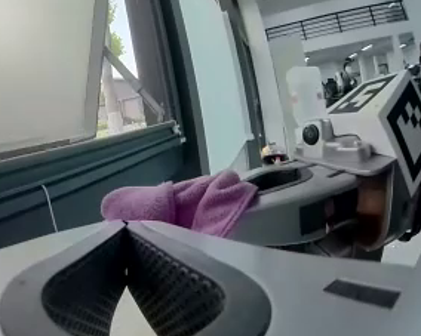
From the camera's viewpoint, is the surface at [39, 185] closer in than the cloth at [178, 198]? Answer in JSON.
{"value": false}
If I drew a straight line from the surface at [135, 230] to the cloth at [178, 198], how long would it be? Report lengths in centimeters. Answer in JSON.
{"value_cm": 6.2}
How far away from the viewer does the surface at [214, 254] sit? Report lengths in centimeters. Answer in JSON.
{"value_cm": 8.8}
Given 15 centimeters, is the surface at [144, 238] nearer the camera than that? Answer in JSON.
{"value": true}
